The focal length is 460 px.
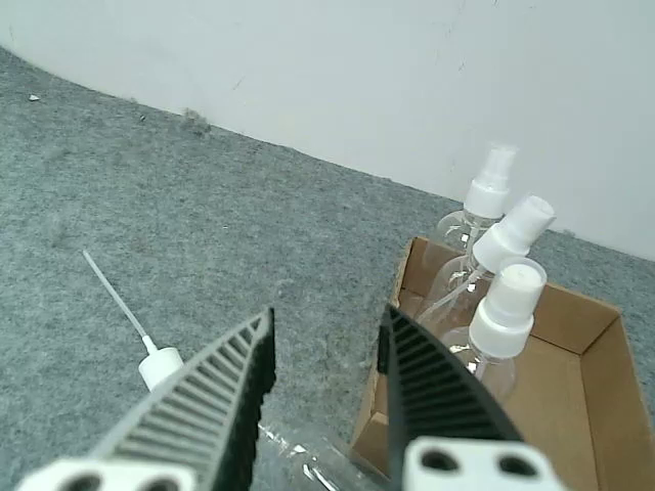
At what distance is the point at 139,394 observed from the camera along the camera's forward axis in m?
0.257

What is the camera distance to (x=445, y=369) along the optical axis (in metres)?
0.100

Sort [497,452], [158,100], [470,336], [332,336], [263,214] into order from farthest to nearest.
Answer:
[158,100] → [263,214] → [332,336] → [470,336] → [497,452]

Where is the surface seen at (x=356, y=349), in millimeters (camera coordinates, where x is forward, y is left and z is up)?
(313, -21, -70)

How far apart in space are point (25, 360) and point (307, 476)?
0.168 metres

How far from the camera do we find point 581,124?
411 mm

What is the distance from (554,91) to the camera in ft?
1.308

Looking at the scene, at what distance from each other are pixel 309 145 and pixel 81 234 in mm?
234

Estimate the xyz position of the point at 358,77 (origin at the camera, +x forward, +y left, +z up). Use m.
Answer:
(0.422, -0.030, 0.155)

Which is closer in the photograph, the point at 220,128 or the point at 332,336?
the point at 332,336

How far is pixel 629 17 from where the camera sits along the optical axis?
353mm

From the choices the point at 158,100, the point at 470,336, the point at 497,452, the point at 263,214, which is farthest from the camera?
the point at 158,100

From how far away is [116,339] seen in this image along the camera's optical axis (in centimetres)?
27.9

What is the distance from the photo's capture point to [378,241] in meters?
0.403

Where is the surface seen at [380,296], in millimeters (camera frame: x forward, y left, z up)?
(354, -42, -38)

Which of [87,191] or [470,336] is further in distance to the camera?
[87,191]

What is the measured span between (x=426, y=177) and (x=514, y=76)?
12.2 centimetres

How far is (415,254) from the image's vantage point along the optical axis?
342 mm

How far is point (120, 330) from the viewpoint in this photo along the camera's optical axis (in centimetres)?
28.4

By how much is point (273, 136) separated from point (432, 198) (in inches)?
6.90

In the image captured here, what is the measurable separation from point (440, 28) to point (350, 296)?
234 millimetres

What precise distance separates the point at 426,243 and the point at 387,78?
0.172 meters

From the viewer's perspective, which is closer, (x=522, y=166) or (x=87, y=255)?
(x=87, y=255)
